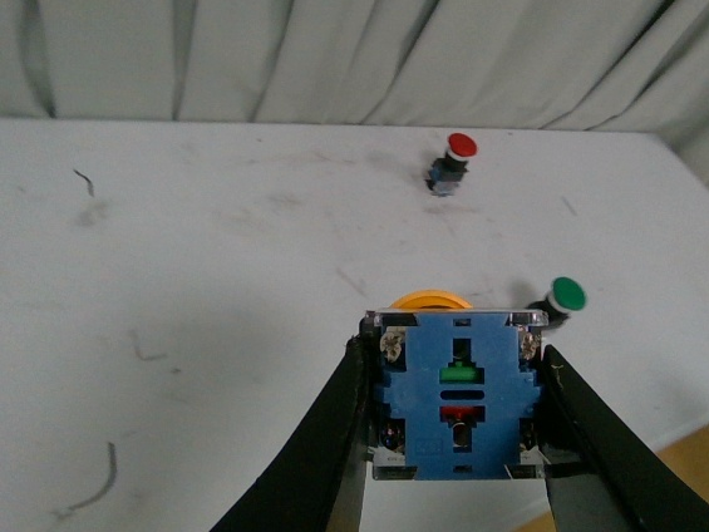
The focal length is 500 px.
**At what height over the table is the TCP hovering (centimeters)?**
31.0 centimeters

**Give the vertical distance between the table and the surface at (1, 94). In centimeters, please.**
3.6 centimeters

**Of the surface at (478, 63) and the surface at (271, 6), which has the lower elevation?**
The surface at (478, 63)

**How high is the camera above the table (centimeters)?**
39.2 centimeters

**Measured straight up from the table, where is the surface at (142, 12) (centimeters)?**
14.3 centimeters

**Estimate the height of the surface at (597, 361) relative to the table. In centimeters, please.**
0.0 centimeters

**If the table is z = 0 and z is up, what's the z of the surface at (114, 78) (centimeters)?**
6.6 centimeters

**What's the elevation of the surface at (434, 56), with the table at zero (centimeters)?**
12.7 centimeters

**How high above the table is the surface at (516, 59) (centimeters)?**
13.5 centimeters

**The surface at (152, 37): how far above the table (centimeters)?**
11.7 centimeters

